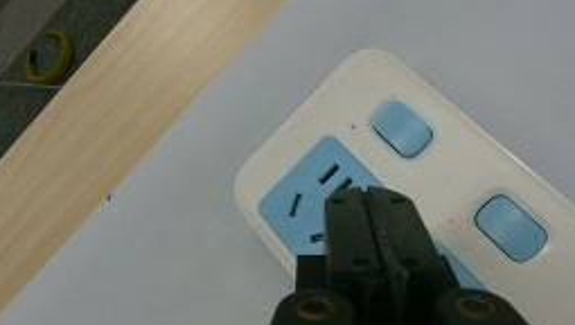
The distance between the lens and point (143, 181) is 22.3cm.
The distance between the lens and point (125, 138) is 26.6cm.
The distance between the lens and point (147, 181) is 22.1cm.
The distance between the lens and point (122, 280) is 21.2cm.
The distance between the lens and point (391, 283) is 7.8cm.
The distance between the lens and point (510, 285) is 12.1cm.
